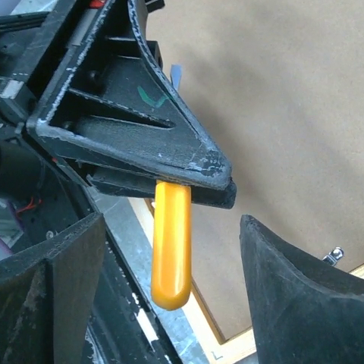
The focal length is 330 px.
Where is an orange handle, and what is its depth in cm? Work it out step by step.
Location: (171, 251)
Edge pixels: (171, 182), (171, 310)
Apparent span = 310 - 182 = 128 px
True span ~ 5.1 cm
Distance = focal length * true span / apparent span = 330 * 5.1 / 128 = 13.1 cm
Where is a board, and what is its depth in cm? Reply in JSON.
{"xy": [326, 114], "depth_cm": 25.4}
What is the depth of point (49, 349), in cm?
9.1
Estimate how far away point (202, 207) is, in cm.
28.6
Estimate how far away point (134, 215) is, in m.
0.325
